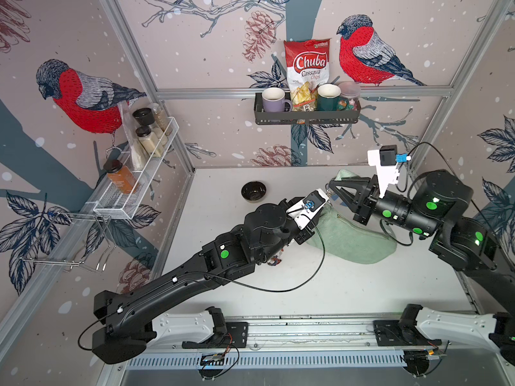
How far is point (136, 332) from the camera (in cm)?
41.3
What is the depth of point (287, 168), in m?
1.280
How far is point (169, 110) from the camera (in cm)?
101.0
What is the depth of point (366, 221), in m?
0.438
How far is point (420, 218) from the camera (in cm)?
41.5
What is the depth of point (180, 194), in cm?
118.9
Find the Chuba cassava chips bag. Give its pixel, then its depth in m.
(305, 72), 0.808 m
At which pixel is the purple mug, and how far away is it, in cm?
(274, 100), 81.6 cm
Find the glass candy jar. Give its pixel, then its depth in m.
(351, 90), 0.859 m
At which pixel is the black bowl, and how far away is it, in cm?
(250, 189), 107.6 cm
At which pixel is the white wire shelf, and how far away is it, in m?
(123, 206), 0.630 m
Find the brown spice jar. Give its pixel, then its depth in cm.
(162, 117), 86.1 cm
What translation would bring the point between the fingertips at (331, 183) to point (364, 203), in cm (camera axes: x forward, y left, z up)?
-4.1, -5.8, -3.8
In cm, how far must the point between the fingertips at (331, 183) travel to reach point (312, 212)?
8.2
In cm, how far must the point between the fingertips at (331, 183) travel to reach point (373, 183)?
8.6
